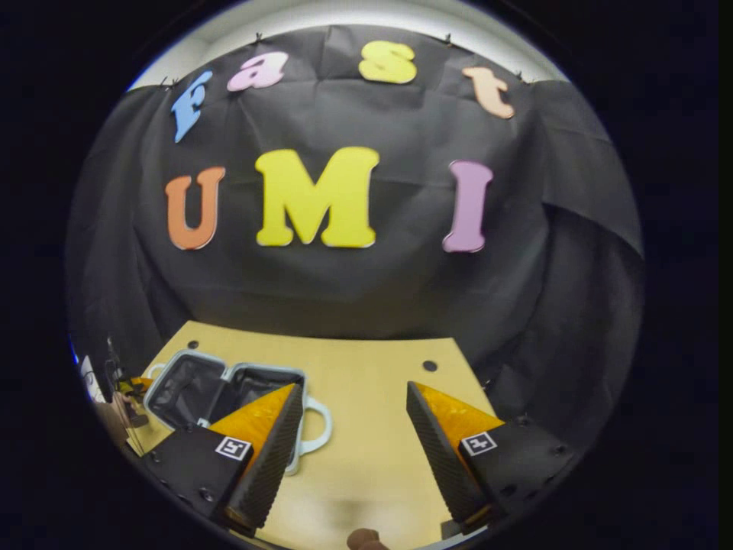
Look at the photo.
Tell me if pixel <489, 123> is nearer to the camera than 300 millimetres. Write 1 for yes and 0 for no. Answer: 0
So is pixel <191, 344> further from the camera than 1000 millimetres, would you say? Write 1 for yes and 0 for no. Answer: 0
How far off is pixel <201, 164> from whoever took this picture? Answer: approx. 613 millimetres
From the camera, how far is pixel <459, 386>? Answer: approx. 589 millimetres
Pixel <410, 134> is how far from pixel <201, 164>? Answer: approx. 694 millimetres
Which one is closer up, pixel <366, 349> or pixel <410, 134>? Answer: pixel <410, 134>
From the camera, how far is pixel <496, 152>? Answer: approx. 606 millimetres
